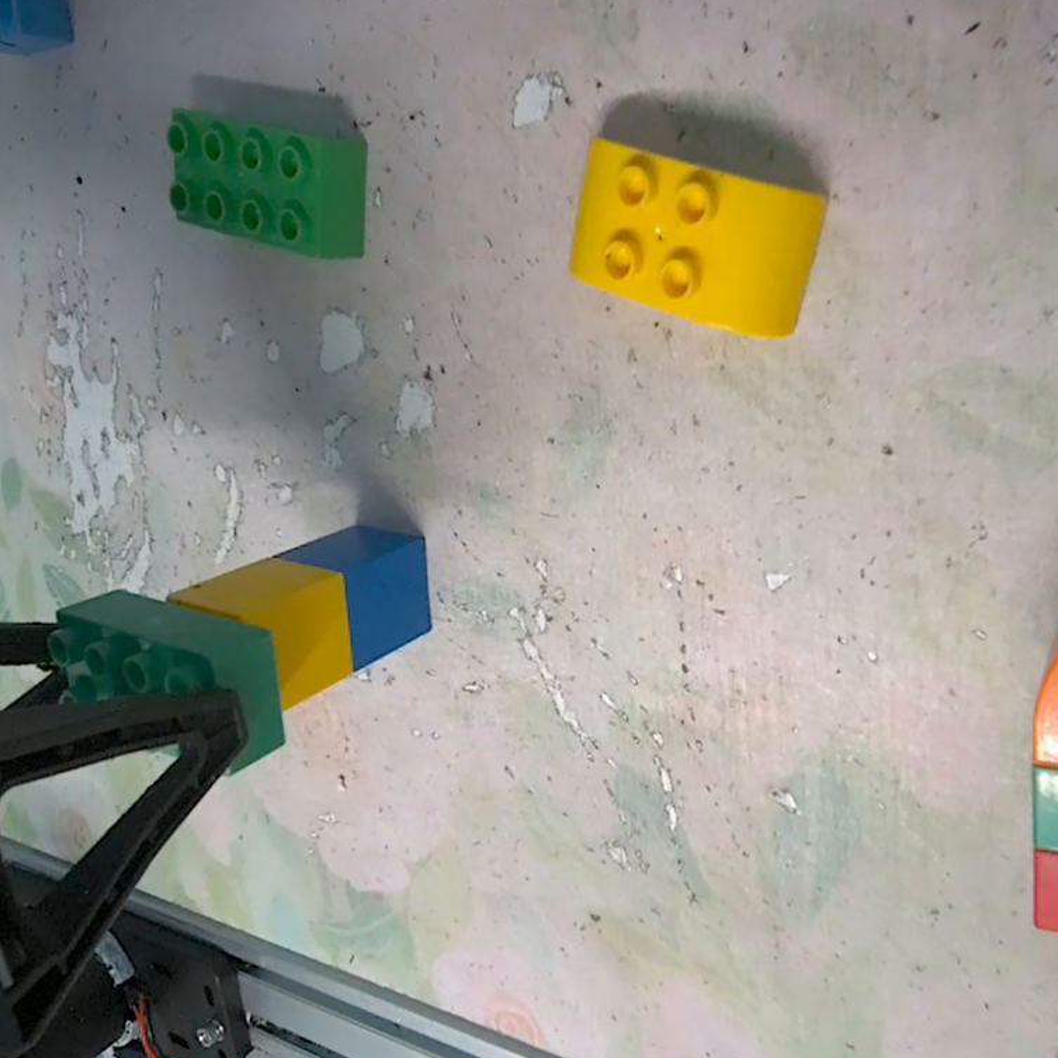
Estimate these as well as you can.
Query: How far off is the green brick at pixel 262,184 from whoever took this picture?
Result: 285 millimetres
Query: How long is the studded yellow brick at pixel 701,243 at its longest point?
Result: 57 millimetres
Query: Not the pixel distance, the real one: how far is the studded yellow brick at pixel 701,243 from the green brick at pixel 262,184?
Result: 145 millimetres
